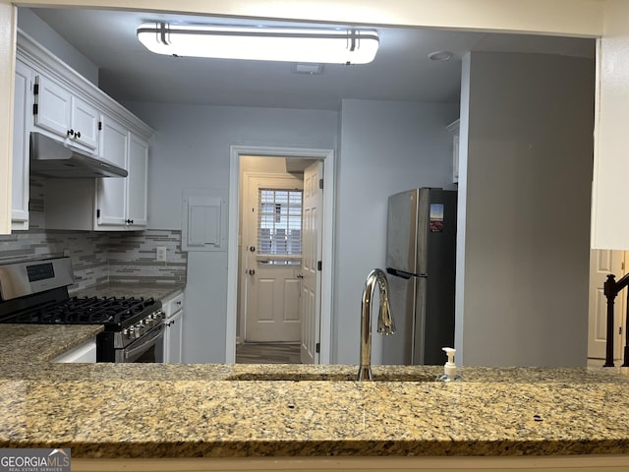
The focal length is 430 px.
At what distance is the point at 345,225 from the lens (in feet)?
10.6

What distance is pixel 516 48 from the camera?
2.25 metres

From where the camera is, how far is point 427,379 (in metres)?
1.26

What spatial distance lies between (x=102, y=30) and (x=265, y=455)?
2.23 m

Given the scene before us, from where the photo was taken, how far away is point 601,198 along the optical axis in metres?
1.12

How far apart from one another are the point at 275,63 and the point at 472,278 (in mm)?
1639

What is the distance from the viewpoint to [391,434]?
651 millimetres

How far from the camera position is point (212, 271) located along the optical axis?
11.5ft

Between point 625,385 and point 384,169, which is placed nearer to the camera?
point 625,385

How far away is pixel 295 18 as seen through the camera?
1096mm

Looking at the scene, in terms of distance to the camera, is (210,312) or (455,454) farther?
(210,312)

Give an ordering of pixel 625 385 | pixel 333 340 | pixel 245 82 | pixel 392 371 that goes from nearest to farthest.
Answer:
pixel 625 385
pixel 392 371
pixel 245 82
pixel 333 340

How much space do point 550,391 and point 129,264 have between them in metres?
3.24

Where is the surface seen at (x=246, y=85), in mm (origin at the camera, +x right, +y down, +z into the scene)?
(-460, -1015, 2906)

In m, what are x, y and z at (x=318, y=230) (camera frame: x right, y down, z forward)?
(0.04, -0.05, 3.64)

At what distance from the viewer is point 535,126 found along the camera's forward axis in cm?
232

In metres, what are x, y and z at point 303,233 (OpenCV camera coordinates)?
(-0.11, -0.02, 4.39)

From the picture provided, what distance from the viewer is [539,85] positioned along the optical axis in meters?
2.33

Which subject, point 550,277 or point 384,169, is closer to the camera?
point 550,277

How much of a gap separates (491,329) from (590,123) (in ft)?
4.06

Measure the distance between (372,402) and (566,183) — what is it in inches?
82.1

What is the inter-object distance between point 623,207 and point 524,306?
1.38 metres

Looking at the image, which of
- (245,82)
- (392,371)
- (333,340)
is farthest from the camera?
(333,340)
